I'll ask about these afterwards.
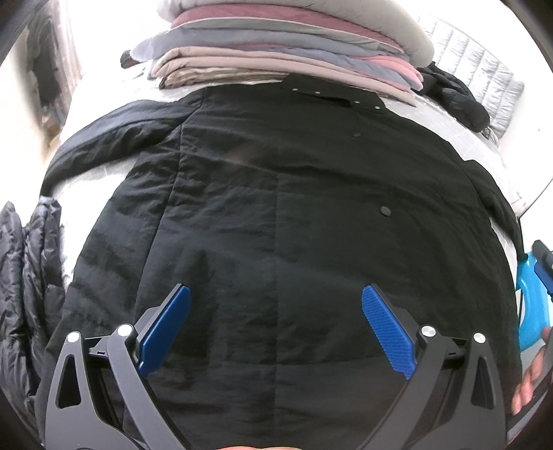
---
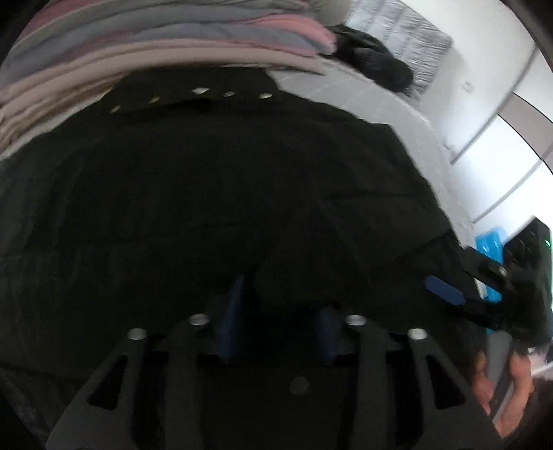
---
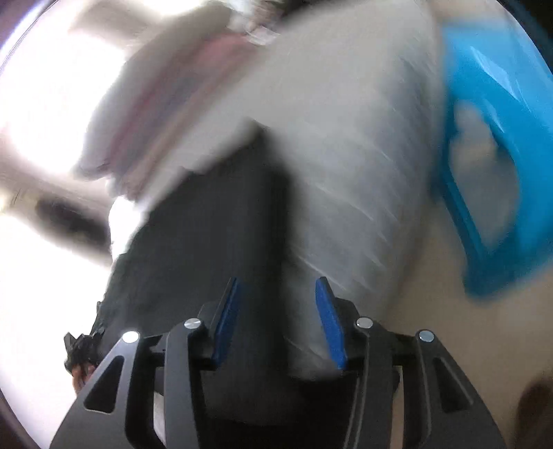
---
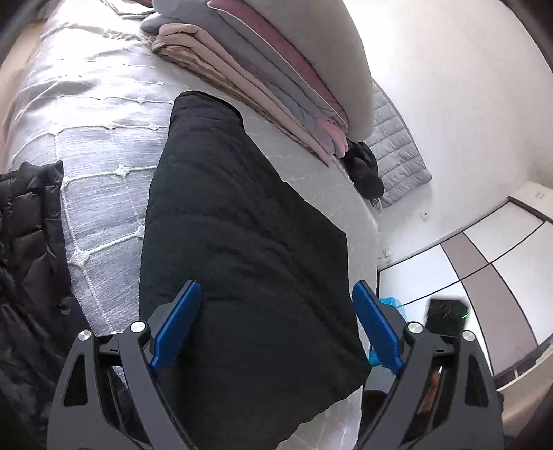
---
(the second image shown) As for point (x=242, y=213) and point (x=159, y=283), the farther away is point (x=242, y=213).
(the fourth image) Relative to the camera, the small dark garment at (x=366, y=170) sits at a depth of 136.6 cm.
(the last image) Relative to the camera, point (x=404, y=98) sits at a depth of 151.2 cm.
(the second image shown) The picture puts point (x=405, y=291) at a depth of 18.2 cm.
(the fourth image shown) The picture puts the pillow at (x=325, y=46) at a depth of 43.7 cm.
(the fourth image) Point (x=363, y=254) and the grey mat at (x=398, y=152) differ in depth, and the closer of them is point (x=363, y=254).
